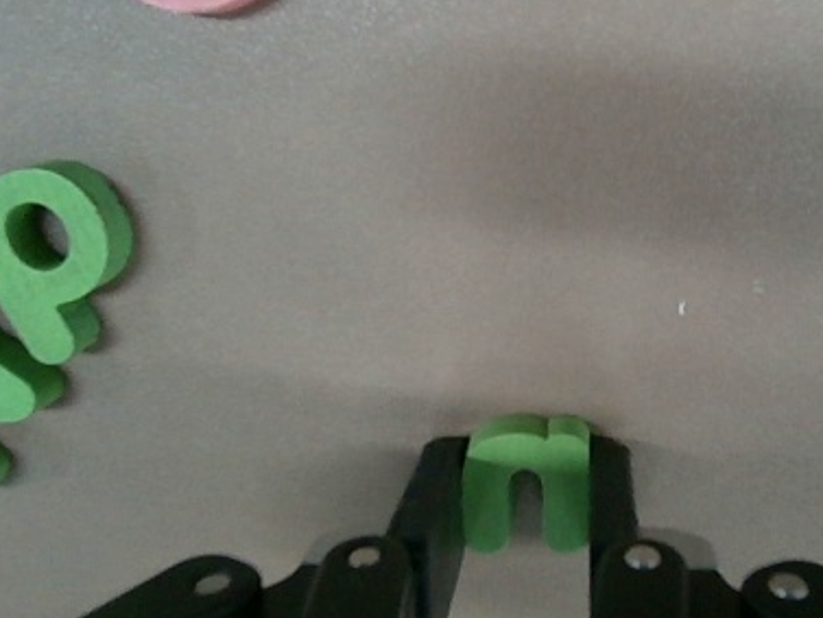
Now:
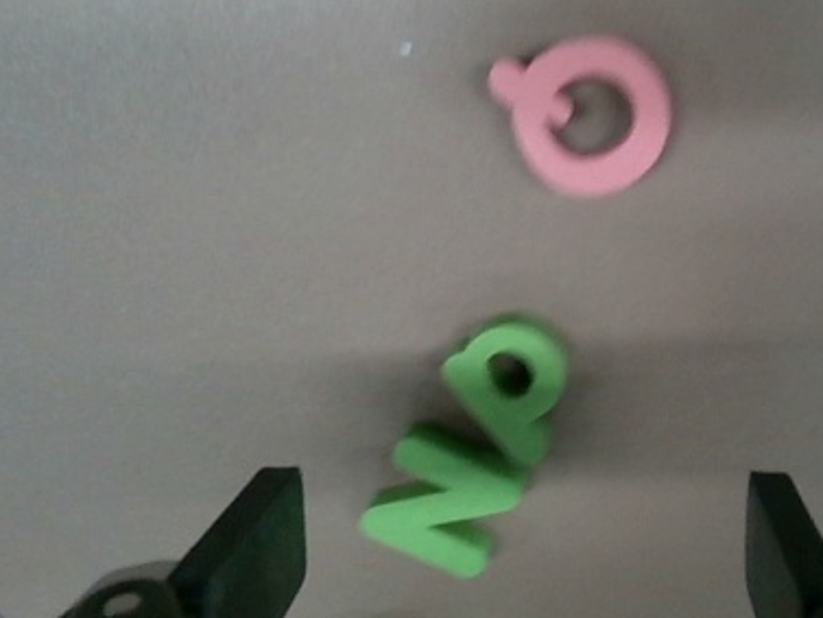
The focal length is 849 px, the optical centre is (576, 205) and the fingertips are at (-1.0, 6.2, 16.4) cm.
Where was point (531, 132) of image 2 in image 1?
out of view
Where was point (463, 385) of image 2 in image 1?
out of view
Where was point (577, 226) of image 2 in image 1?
[159, 50]
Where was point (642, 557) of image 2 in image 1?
[206, 518]
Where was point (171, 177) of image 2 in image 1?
out of view
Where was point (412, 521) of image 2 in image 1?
out of view
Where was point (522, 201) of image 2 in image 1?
[86, 3]
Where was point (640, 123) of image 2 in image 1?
out of view
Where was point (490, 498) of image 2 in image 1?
out of view
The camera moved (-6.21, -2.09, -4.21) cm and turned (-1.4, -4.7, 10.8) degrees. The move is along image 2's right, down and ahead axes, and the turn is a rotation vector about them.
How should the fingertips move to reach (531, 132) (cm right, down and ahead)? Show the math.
In image 1: out of view, so can't triangulate
Depth ≈ 17.7 cm
Right of the camera = (x − centre x) × depth ÷ focal length = (531 − 576) × 17.7 ÷ 849 = -0.9 cm
Down from the camera = (y − centre y) × depth ÷ focal length = (132 − 205) × 17.7 ÷ 849 = -1.5 cm
From the fingertips = (right, down, depth) − fingertips = (-0.9, -1.5, 17.7) − (-1.0, 6.2, 16.4) = (0.1, -7.7, 1.3) cm
Would closing now pinch that exact spot? no
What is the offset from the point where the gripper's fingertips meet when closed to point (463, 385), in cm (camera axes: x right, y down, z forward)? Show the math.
In image 1: out of view, so can't triangulate
Depth ≈ 19.2 cm
Right of the camera = (x − centre x) × depth ÷ focal length = (463 − 576) × 19.2 ÷ 849 = -2.6 cm
Down from the camera = (y − centre y) × depth ÷ focal length = (385 − 205) × 19.2 ÷ 849 = 4.1 cm
From the fingertips = (right, down, depth) − fingertips = (-2.6, 4.1, 19.2) − (-1.0, 6.2, 16.4) = (-1.6, -2.1, 2.8) cm
Would closing now pinch that exact spot? no
